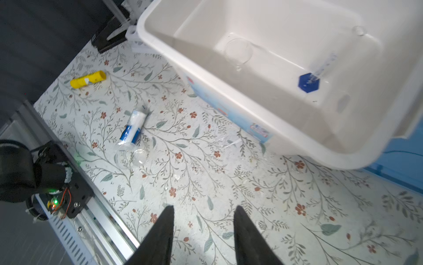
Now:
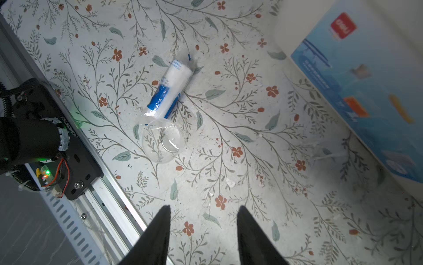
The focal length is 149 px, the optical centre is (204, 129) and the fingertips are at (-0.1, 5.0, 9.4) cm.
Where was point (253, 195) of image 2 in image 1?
[192, 181]
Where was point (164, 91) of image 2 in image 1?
[128, 128]
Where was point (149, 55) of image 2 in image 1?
[122, 111]
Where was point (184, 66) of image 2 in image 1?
[139, 112]
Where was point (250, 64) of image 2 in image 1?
[179, 103]
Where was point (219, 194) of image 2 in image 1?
[171, 186]
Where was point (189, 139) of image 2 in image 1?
[149, 155]
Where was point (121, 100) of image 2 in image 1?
[106, 141]
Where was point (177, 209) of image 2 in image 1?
[144, 205]
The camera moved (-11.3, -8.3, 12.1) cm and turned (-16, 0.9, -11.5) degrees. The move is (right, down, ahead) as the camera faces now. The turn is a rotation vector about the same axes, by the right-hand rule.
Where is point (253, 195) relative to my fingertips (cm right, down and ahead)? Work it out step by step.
Same point in image 1: (192, 181)
Lens distortion: small
Without the rotation = (192, 181) rotated by (16, -0.9, 11.5) degrees = (185, 134)
Parallax in x = 185 − 253 = -68 px
Pixels from centre = 185 − 204 = -19 px
Depth = (focal length × move right − pixels from centre × move ahead) ÷ parallax = (149 × (-11.3) − (-19) × 12.1) ÷ (-68) = (-1683.7 − (-229.9)) ÷ (-68) = -1453.8 ÷ (-68) = 21.4 cm
Right of the camera ≈ 7.1 cm
Down from the camera ≈ 8.9 cm
Offset = (right, down, depth) − fingertips = (7.1, 8.9, 21.4) − (-0.1, 5.0, 9.4) = (7.2, 3.9, 12.0) cm
Between the fingers? no
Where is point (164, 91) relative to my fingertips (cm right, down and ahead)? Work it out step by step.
Same point in image 1: (128, 128)
Lens distortion: small
Without the rotation = (128, 128) rotated by (16, -0.9, 11.5) degrees = (127, 68)
Parallax in x = 127 − 164 = -37 px
Pixels from centre = 127 − 204 = -77 px
Depth = (focal length × move right − pixels from centre × move ahead) ÷ parallax = (149 × (-11.3) − (-77) × 12.1) ÷ (-37) = (-1683.7 − (-931.7)) ÷ (-37) = -752 ÷ (-37) = 20.3 cm
Right of the camera ≈ -5.4 cm
Down from the camera ≈ -4.8 cm
Offset = (right, down, depth) − fingertips = (-5.4, -4.8, 20.3) − (-0.1, 5.0, 9.4) = (-5.3, -9.8, 10.9) cm
Between the fingers? no
